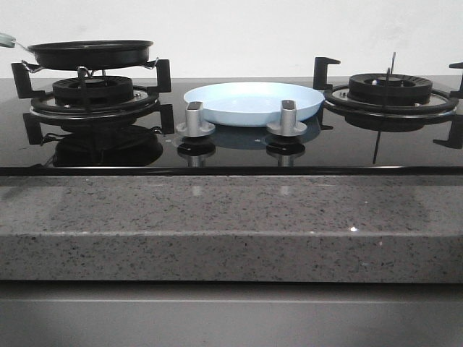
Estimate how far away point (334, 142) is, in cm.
83.4
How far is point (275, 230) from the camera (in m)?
0.234
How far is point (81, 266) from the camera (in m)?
0.246
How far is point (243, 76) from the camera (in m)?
0.784
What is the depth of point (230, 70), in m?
0.782
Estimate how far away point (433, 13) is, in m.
0.735
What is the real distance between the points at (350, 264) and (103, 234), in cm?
16.7
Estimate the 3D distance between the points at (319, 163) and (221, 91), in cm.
39.3
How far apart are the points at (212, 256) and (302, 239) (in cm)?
6.1
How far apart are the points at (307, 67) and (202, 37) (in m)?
0.235
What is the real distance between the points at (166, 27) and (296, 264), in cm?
65.9
